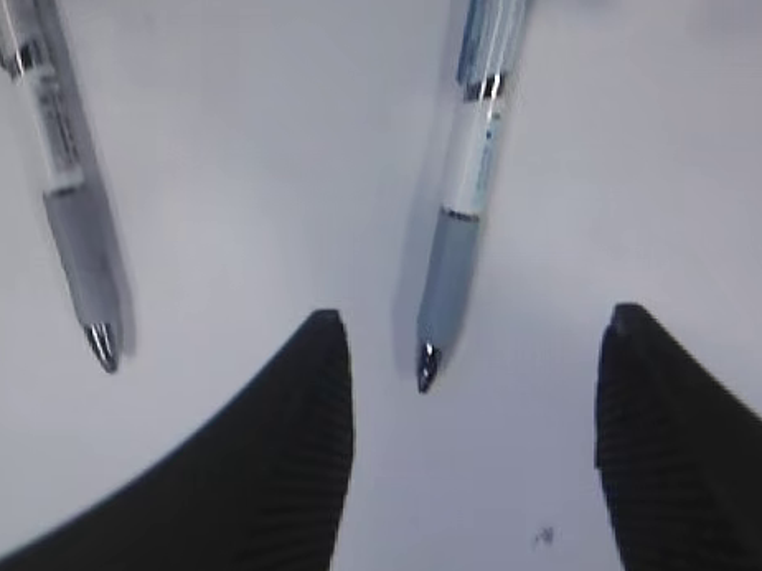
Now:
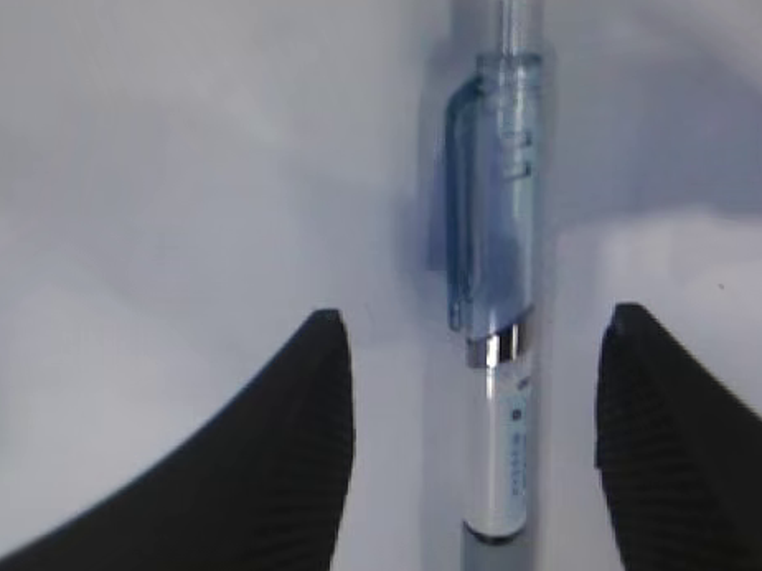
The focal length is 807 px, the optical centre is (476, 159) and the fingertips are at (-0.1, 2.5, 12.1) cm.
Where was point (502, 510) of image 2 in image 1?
[467, 197]
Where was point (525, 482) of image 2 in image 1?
[485, 183]
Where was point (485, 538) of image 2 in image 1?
[453, 214]
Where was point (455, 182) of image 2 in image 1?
out of view
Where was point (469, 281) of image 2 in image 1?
[474, 51]
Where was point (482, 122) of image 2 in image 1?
out of view
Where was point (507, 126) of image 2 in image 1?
out of view
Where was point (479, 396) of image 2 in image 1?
[467, 119]
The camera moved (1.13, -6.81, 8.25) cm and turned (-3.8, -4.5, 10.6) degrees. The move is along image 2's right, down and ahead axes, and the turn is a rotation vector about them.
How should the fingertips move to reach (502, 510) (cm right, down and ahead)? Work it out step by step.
Same point in image 1: (467, 197)
Lens distortion: small
Without the rotation = (467, 197) rotated by (3.8, 4.5, -10.6) degrees = (532, 139)
Parallax in y = 139 - 510 = -371 px
Pixels from centre = 139 - 159 = -20 px
Depth = (focal length * move down - pixels from centre * move ahead) / parallax = (807 * (-6.81) - (-20) * 8.25) / (-371) = (-5495.67 - (-165)) / (-371) = -5330.67 / (-371) = 14.4 cm
Right of the camera = (x - centre x) * depth / focal length = (502 - 476) * 14.4 / 807 = 0.5 cm
Down from the camera = (y - centre y) * depth / focal length = (510 - 159) * 14.4 / 807 = 6.3 cm
From the fingertips = (right, down, depth) - fingertips = (0.5, 6.3, 14.4) - (-0.1, 2.5, 12.1) = (0.6, 3.8, 2.3) cm
If I closed now, would that point be between the fingertips? no
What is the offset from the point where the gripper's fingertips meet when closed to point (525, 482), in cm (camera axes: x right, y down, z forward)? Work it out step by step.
Same point in image 1: (485, 183)
Lens distortion: small
Without the rotation = (485, 183) rotated by (3.8, 4.5, -10.6) degrees = (548, 122)
Parallax in y = 122 - 482 = -360 px
Pixels from centre = 122 - 159 = -37 px
Depth = (focal length * move down - pixels from centre * move ahead) / parallax = (807 * (-6.81) - (-37) * 8.25) / (-360) = (-5495.67 - (-305.25)) / (-360) = -5190.42 / (-360) = 14.4 cm
Right of the camera = (x - centre x) * depth / focal length = (525 - 476) * 14.4 / 807 = 0.9 cm
Down from the camera = (y - centre y) * depth / focal length = (482 - 159) * 14.4 / 807 = 5.8 cm
From the fingertips = (right, down, depth) - fingertips = (0.9, 5.8, 14.4) - (-0.1, 2.5, 12.1) = (1.0, 3.3, 2.3) cm
If I closed now, would that point be between the fingertips? no
